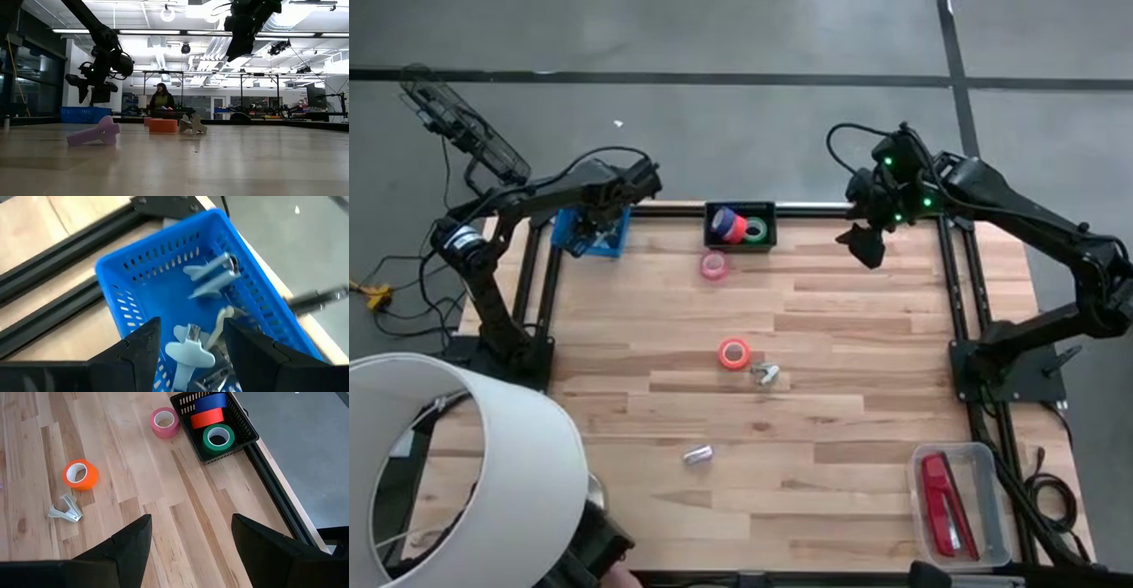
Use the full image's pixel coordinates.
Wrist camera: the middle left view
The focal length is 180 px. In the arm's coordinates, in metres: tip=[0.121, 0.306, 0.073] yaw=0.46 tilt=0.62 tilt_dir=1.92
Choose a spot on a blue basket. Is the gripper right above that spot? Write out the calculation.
Blue basket: pixel (126, 260)
Spot straight below the gripper: (181, 332)
Offset right in the image ~ -0.050 m
Offset up in the image ~ 0.057 m
Image right, in the arm's axes = (cos(yaw), sin(yaw)) = (cos(0.46), sin(0.46)) = (0.896, 0.444)
Image up, in the arm's axes = (-sin(yaw), cos(yaw)) = (-0.444, 0.896)
Move = offset right * image right + offset up * image up = -0.050 * (0.896, 0.444) + 0.057 * (-0.444, 0.896) = (-0.070, 0.029) m
New position = tip + move = (0.121, 0.306) + (-0.070, 0.029) = (0.051, 0.335) m
Length of the move = sqrt((-0.070)**2 + 0.029**2) = 0.076 m
Lined up (within 0.02 m)? 0.076 >= 0.02, so no
